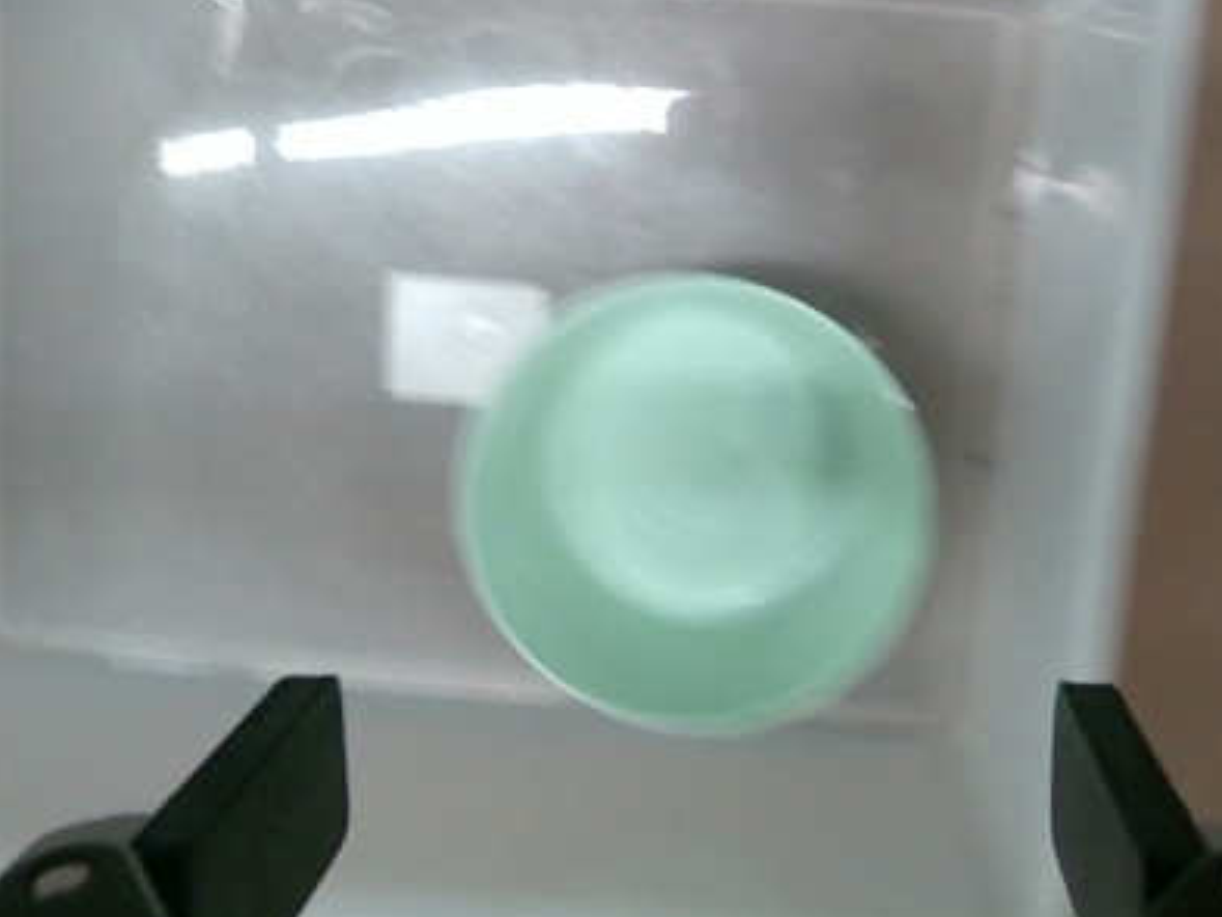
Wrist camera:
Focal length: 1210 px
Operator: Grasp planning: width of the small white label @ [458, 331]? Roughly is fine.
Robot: Approx. 4 centimeters.
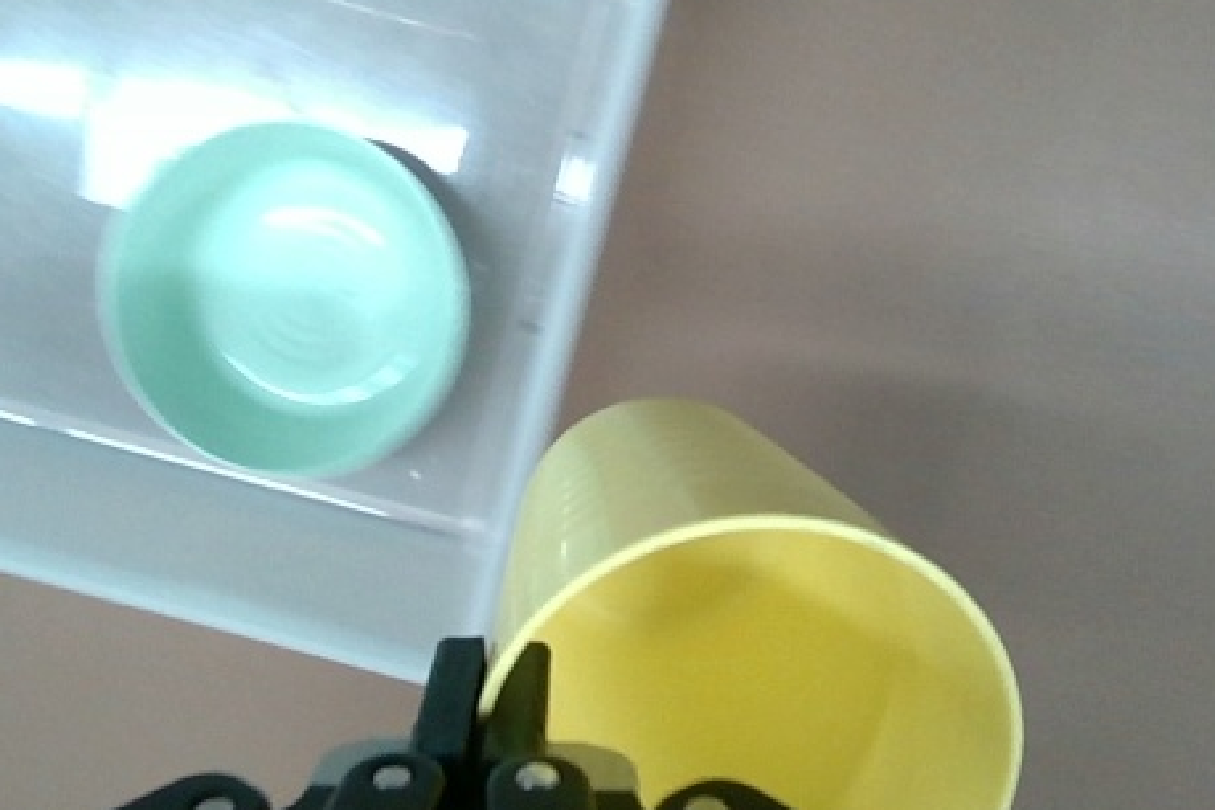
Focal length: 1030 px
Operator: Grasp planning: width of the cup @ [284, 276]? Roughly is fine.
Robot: Approx. 13 centimeters.
